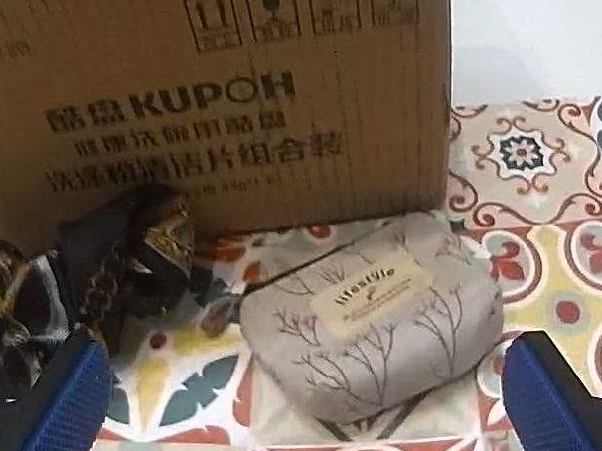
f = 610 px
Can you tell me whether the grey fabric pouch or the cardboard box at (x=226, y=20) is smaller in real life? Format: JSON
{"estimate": "grey fabric pouch"}
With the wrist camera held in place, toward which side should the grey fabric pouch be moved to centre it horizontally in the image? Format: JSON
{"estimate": "left"}
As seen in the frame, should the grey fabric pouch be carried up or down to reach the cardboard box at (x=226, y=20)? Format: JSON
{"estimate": "up"}
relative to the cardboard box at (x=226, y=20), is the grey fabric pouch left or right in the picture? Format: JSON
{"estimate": "right"}
